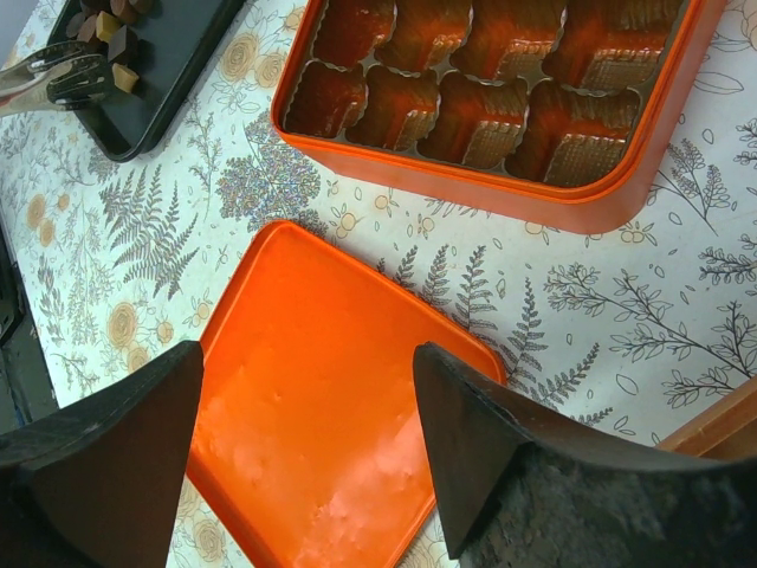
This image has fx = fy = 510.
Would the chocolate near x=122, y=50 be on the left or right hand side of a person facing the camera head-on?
right

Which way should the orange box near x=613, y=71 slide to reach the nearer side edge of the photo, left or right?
right

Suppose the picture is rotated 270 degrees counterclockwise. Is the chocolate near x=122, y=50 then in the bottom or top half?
top

